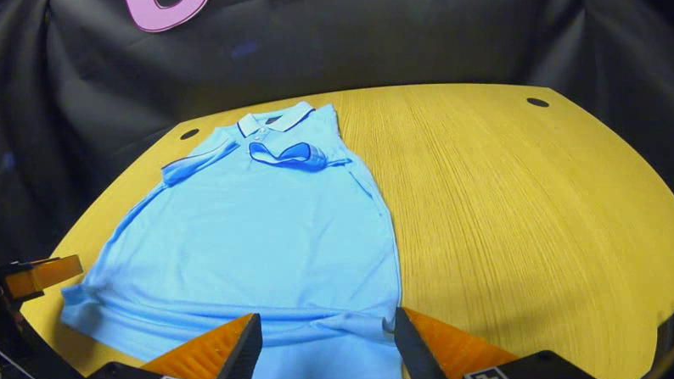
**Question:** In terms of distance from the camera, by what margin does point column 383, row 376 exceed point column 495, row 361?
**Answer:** 70 mm.

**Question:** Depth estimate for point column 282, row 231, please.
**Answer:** 281 mm.

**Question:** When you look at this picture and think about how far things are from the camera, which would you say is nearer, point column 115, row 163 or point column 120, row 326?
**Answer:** Point column 120, row 326.

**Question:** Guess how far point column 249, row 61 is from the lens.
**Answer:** 585 mm.

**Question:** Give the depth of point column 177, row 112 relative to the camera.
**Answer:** 664 mm.

